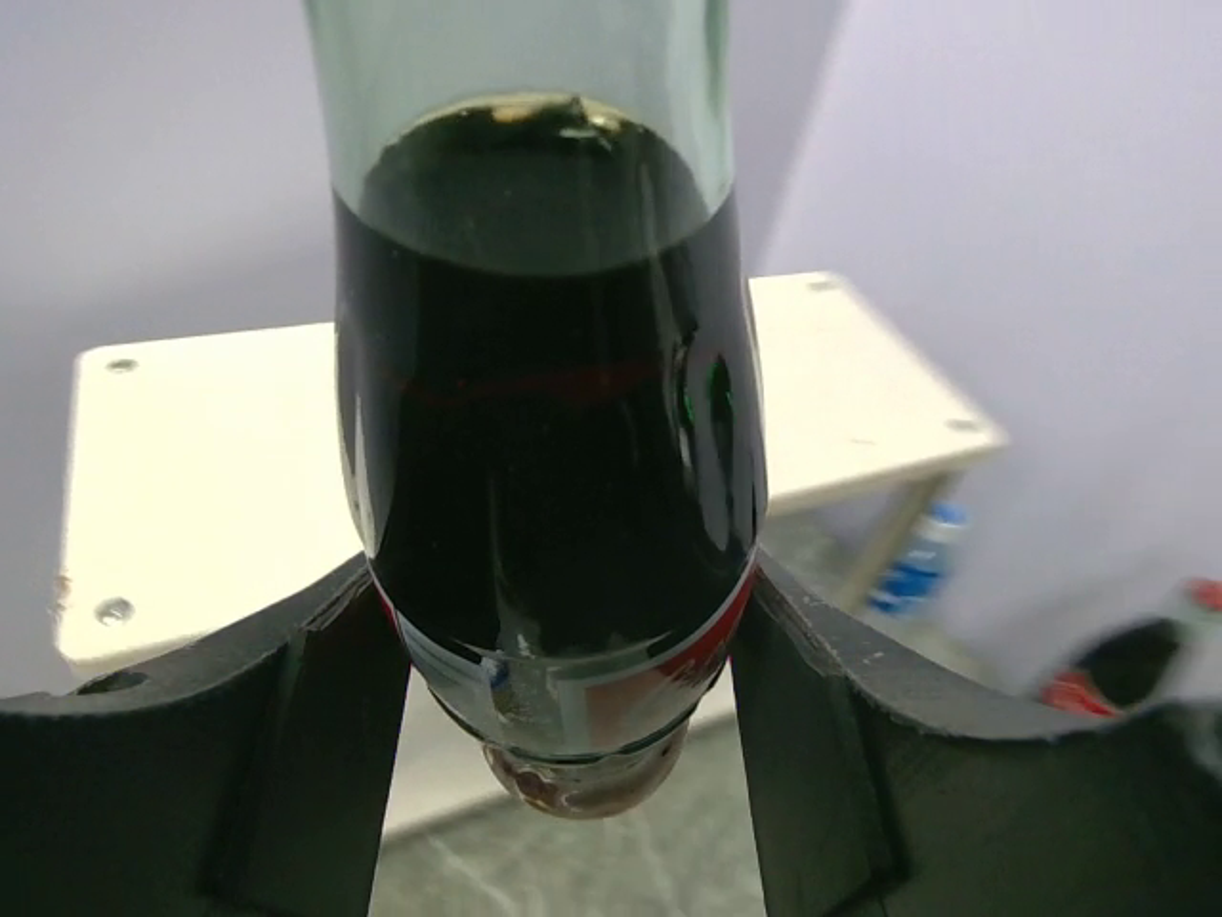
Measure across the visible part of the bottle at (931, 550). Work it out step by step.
Physical size: about 11.6 cm
Endpoints: (889, 614), (961, 508)
Size in pixels = sqrt((961 - 889)^2 + (614 - 508)^2) = 128 px
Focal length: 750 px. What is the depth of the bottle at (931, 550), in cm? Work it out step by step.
Depth = focal length * physical size / size in pixels = 750 * 11.6 / 128 = 68.0 cm
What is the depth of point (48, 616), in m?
0.504
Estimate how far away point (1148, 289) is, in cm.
56.3
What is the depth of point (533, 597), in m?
0.083
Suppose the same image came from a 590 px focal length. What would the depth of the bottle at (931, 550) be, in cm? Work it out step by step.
Depth = focal length * physical size / size in pixels = 590 * 11.6 / 128 = 53.5 cm
